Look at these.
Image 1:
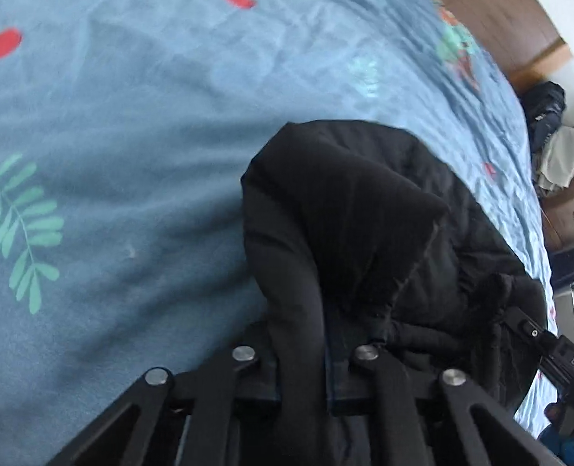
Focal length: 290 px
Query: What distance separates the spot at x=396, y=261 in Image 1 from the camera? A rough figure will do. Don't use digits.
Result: one hundred seventeen millimetres
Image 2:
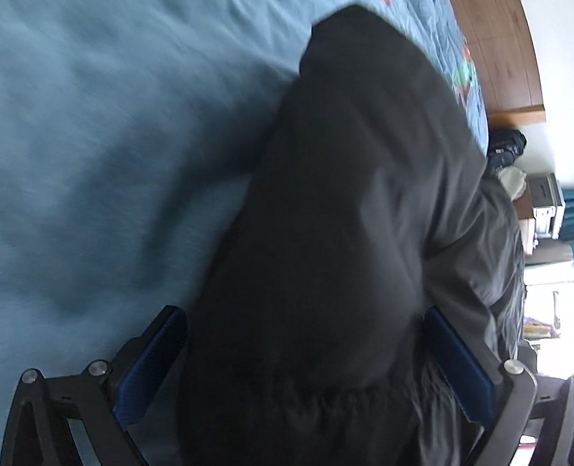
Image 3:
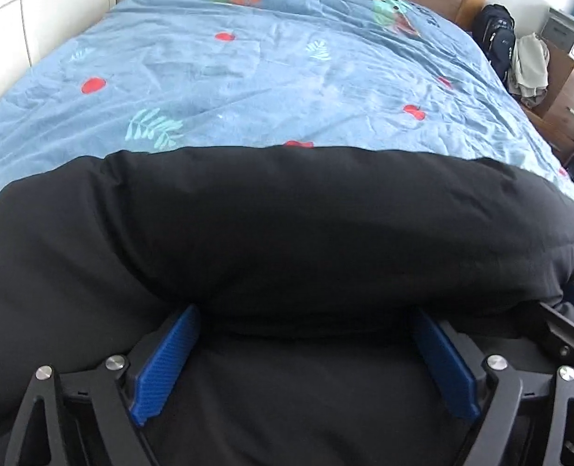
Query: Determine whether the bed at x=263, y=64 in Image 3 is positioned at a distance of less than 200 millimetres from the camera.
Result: no
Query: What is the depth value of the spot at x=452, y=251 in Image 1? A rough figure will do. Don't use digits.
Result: two hundred eleven millimetres
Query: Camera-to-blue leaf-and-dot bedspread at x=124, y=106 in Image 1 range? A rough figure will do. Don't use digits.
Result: one hundred sixty-three millimetres
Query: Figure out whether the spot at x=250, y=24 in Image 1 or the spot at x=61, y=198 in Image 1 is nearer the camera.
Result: the spot at x=61, y=198 in Image 1
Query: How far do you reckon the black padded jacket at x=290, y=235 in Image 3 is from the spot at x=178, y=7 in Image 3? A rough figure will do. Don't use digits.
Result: nine hundred seventeen millimetres
